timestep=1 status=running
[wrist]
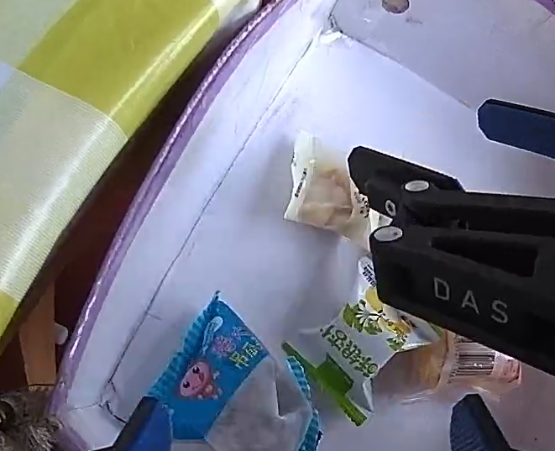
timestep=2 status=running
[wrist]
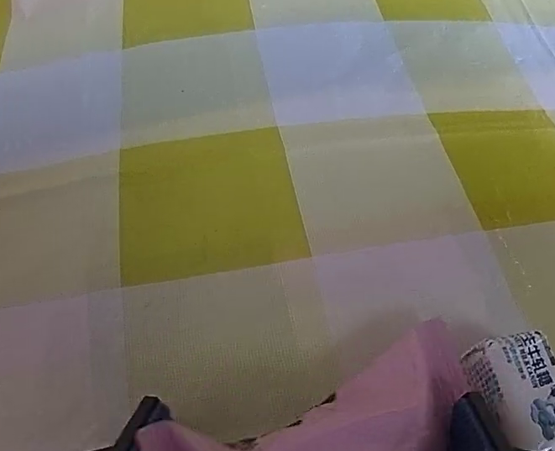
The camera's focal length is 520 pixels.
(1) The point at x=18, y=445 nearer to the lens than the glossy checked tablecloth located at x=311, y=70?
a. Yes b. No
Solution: a
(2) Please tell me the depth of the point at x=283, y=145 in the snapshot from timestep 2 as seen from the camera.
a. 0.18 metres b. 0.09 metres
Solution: a
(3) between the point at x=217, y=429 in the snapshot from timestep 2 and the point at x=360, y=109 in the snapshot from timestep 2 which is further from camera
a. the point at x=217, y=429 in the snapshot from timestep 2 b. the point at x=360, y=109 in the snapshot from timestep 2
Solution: b
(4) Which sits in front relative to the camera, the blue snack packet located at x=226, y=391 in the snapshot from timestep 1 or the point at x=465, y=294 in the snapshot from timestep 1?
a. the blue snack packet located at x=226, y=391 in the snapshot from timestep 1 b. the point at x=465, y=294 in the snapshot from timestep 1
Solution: b
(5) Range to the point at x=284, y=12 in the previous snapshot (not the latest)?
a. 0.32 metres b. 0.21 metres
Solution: b
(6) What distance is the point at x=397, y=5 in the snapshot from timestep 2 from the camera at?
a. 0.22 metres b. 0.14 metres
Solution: a
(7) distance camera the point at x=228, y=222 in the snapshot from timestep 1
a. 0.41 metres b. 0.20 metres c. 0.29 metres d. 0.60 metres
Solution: c
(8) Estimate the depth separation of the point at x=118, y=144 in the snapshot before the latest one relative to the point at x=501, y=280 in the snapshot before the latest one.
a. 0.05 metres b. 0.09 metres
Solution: a
